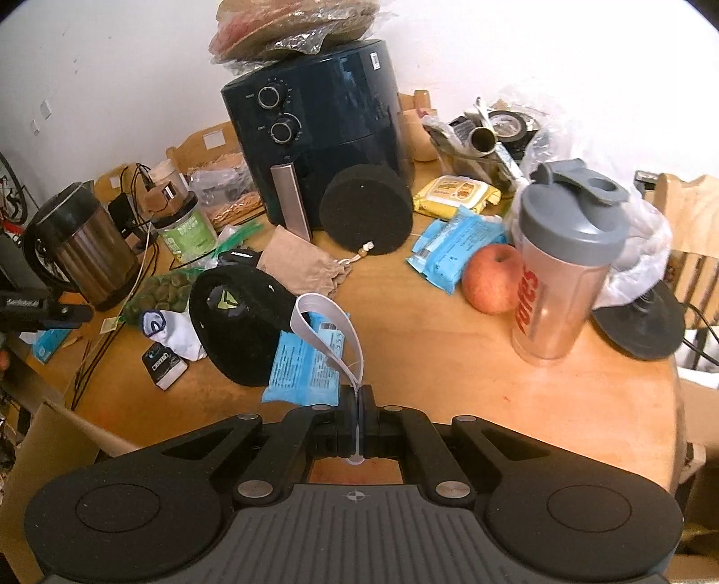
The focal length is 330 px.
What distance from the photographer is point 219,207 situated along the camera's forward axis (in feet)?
2.11

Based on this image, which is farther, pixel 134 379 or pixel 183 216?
pixel 183 216

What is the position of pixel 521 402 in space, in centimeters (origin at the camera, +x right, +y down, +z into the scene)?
(16.0, 8.6, 28.9)

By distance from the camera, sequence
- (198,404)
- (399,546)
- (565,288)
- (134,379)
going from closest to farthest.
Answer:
(399,546) → (565,288) → (198,404) → (134,379)

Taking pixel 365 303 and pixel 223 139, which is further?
pixel 223 139

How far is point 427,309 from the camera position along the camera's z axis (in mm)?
391

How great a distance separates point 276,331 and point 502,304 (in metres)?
0.26

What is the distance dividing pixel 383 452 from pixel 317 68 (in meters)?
0.42

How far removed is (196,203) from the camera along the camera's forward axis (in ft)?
1.74

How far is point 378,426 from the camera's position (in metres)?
0.10

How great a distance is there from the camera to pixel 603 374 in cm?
27.8

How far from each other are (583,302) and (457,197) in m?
0.28

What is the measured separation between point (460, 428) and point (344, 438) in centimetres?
3.4

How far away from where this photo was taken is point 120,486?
0.05m

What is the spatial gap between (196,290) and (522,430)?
1.227 ft

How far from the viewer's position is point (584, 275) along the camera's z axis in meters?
0.20

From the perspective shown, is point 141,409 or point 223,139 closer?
point 141,409

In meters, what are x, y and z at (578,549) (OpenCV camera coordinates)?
(0.037, 0.039, 0.036)

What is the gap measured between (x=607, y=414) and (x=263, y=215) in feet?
2.12

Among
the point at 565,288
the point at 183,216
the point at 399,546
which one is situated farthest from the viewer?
the point at 183,216

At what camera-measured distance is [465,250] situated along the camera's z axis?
397 millimetres

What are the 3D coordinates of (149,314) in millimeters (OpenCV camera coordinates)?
(-272, 2, 390)

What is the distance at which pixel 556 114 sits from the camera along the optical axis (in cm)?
44.1
